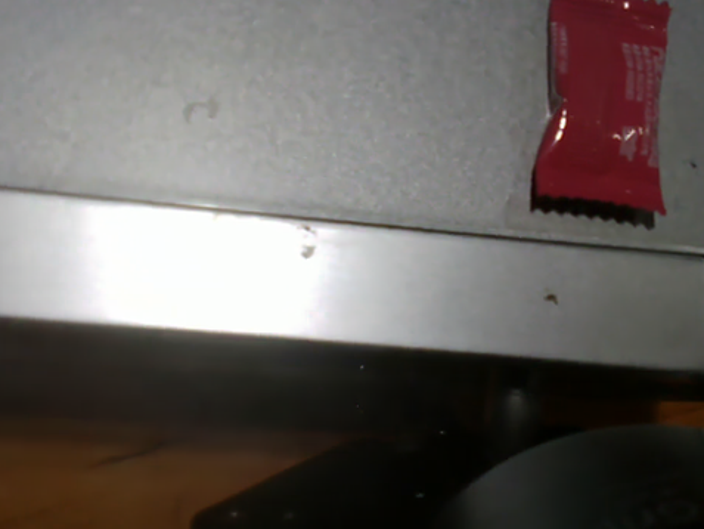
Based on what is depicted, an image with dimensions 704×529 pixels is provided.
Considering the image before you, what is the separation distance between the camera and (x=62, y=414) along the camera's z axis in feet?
1.266

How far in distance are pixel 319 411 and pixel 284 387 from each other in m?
0.025

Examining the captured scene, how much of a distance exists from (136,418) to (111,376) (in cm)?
2.9

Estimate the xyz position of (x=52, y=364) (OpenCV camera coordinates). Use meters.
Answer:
(-0.173, 0.058, 0.390)

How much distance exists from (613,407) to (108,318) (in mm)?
296

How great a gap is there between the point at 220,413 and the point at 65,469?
0.090 meters

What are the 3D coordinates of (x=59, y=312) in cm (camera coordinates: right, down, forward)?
(-13.8, 2.3, 31.9)

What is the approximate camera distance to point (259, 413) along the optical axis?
0.393m

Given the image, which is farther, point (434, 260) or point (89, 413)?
point (89, 413)

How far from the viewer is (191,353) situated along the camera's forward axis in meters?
0.395

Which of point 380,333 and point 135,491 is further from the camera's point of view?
point 135,491

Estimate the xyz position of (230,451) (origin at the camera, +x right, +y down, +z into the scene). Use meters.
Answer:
(-0.070, 0.108, 0.388)

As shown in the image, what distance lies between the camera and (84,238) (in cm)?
32.7

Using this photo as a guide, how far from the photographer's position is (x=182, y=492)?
38.3 centimetres

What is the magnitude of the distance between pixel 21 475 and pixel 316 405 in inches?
6.65

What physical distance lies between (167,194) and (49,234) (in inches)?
2.29

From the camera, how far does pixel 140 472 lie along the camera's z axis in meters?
0.383

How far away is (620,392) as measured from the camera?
390 mm

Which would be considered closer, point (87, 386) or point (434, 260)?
point (434, 260)

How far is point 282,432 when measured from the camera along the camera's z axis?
392 mm

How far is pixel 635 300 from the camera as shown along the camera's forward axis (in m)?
0.354
